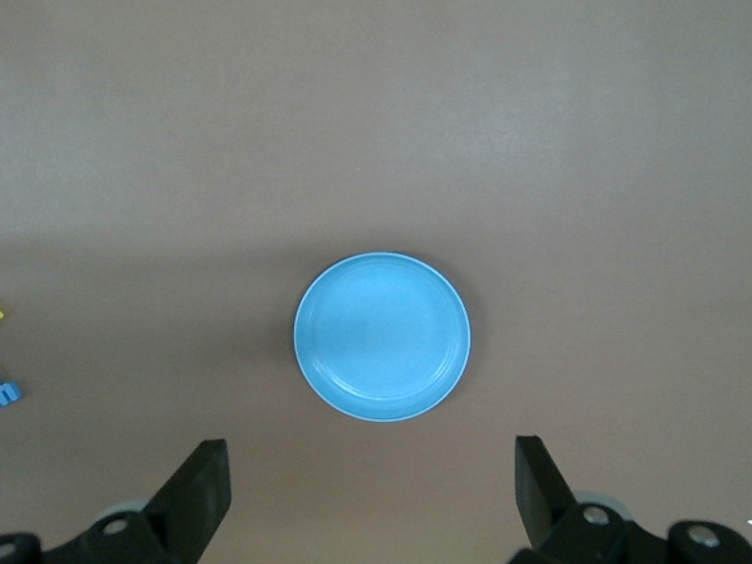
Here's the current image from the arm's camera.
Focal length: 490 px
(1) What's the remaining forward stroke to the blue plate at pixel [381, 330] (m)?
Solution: About 0.393 m.
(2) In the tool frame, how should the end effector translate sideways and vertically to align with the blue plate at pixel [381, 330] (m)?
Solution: 0.013 m to the left; 0.060 m down.
